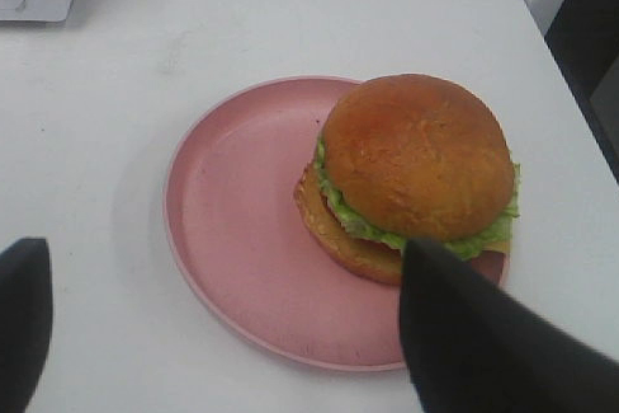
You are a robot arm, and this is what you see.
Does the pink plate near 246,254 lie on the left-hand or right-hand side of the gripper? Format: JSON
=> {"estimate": "right"}
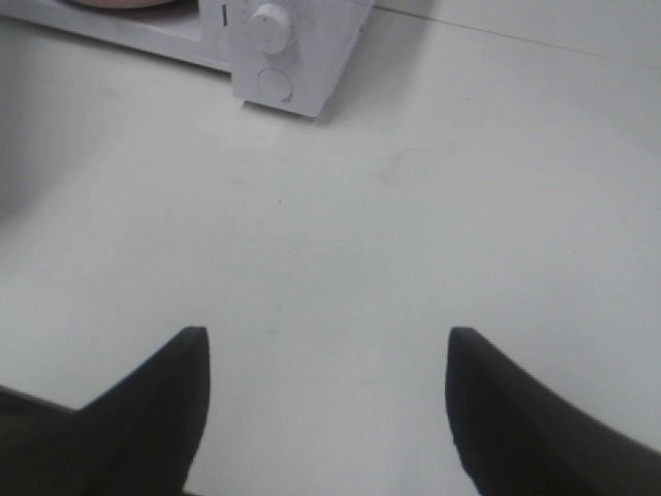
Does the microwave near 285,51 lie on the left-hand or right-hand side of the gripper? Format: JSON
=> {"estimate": "left"}
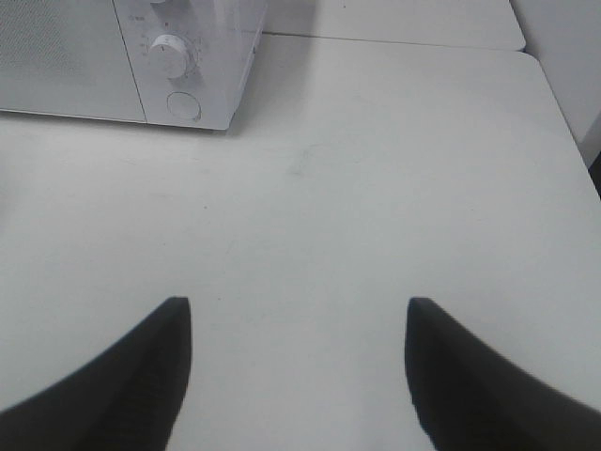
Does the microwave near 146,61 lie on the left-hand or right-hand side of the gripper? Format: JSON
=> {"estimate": "left"}
